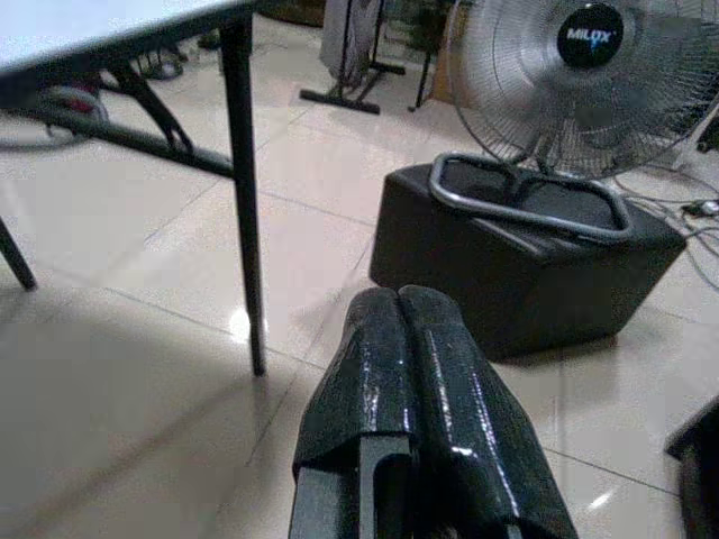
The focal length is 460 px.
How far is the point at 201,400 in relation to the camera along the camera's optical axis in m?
0.864

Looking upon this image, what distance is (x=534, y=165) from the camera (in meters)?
1.048

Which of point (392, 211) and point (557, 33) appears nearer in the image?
point (557, 33)

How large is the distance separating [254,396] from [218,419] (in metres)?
0.077

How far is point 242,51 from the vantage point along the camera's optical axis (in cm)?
52.6

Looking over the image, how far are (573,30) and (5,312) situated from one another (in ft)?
3.884

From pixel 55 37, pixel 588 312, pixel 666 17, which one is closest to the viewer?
pixel 55 37

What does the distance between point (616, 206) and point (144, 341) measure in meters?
1.019

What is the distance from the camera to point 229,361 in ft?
3.057

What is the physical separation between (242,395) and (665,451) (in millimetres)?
848

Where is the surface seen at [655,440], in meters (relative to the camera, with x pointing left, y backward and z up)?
(-0.590, -0.935, -0.349)

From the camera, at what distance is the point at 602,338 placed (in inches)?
44.11

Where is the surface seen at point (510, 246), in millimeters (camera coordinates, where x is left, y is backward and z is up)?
(-272, -865, 43)

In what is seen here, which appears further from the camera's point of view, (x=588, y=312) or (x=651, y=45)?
(x=588, y=312)

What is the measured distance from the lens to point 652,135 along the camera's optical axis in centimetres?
78.3

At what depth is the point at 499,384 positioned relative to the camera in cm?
7.3

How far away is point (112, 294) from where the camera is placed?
3.307 ft

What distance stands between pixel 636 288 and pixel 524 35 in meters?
0.592

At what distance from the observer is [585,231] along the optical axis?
2.818 ft

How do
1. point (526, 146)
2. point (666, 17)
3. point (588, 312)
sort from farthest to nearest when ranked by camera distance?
point (588, 312) > point (526, 146) > point (666, 17)

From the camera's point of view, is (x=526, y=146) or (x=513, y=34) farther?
(x=526, y=146)

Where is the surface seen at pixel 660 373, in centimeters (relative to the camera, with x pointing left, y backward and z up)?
(-68.5, -106.8, -24.2)

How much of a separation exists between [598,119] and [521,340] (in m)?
0.461
